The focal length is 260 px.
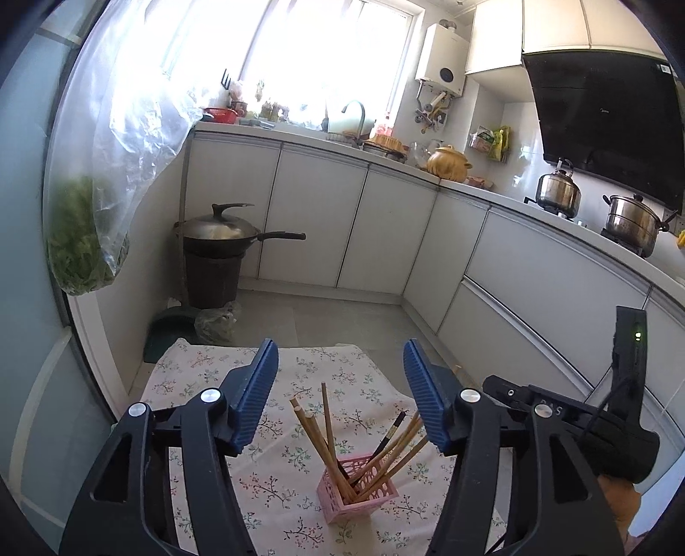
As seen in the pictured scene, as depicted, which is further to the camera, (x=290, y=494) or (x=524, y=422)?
(x=290, y=494)

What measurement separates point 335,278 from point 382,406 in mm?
918

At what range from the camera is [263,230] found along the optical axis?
3.764 feet

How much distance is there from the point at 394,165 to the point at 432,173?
23.7 cm

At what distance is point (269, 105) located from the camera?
1.347m

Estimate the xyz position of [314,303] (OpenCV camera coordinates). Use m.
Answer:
(-0.148, 0.120, 1.369)

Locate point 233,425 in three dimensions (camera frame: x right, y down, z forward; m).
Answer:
(-0.034, 0.046, 0.069)

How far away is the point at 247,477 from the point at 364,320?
42.13 inches

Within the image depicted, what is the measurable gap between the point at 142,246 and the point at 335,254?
2.888 feet

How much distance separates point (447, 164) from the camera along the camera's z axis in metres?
1.163

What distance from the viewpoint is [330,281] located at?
1370 millimetres

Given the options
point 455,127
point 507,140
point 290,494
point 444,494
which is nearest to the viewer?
point 290,494

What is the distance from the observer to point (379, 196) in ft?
3.984

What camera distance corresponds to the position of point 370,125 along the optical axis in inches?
58.53

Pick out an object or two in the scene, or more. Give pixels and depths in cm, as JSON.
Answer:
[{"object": "dark bin", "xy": [212, 281], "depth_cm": 90.9}, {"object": "floral tablecloth", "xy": [274, 466], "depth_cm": 33.1}, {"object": "pink lattice holder", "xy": [357, 485], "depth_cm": 28.2}]

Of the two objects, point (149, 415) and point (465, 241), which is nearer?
point (149, 415)

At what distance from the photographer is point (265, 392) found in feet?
0.315

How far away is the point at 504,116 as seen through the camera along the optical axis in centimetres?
134.4
